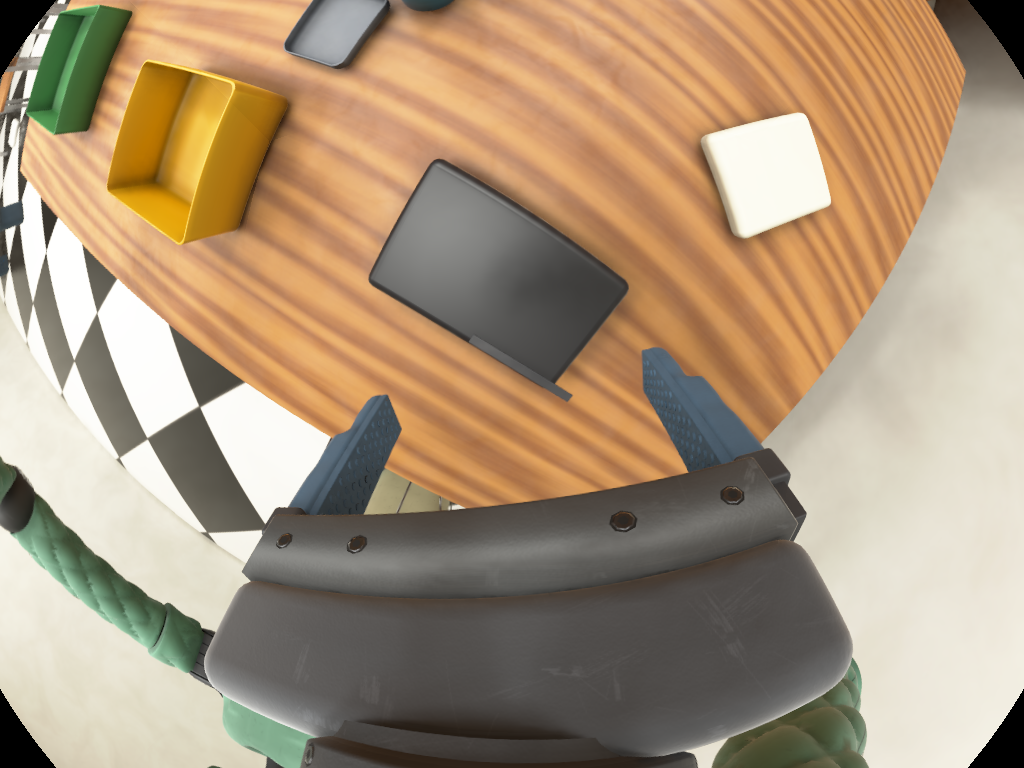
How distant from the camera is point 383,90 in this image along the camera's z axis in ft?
0.88

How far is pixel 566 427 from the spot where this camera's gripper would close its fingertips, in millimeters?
315

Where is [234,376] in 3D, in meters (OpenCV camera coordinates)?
(-1.319, -0.036, 1.353)

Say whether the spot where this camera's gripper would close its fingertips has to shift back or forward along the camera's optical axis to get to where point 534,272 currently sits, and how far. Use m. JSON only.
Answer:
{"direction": "forward", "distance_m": 0.158}

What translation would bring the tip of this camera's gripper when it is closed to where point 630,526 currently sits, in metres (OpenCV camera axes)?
(0.019, 0.020, -0.098)

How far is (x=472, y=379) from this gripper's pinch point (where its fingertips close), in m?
0.28

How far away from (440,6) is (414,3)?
0.03 m

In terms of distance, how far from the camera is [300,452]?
154.7 centimetres

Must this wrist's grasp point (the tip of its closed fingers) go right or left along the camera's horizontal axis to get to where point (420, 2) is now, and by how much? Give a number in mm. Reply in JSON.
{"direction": "left", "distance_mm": 91}

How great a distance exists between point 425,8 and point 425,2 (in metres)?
0.01

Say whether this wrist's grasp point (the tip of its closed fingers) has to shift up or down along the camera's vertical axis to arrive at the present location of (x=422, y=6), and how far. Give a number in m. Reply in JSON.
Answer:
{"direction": "up", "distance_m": 0.382}

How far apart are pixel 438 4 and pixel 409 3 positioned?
0.097 ft

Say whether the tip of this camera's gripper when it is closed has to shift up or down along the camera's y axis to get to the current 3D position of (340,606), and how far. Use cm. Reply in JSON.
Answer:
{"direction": "down", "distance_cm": 3.4}

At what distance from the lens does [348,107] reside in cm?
27.5

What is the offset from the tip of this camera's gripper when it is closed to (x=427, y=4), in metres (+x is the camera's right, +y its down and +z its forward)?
(-0.085, -0.380, 0.052)

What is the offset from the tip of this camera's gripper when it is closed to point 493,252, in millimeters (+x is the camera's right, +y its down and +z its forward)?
(-17, -120, 151)

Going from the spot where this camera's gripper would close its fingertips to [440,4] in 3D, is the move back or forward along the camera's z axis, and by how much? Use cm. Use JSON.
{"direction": "forward", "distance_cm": 5.8}

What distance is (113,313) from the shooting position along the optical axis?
3.848ft

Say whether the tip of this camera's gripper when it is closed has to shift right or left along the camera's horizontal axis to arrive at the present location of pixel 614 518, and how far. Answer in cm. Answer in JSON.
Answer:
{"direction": "right", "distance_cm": 1.7}

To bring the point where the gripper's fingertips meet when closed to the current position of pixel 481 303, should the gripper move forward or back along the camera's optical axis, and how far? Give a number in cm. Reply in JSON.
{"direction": "forward", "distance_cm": 17.3}
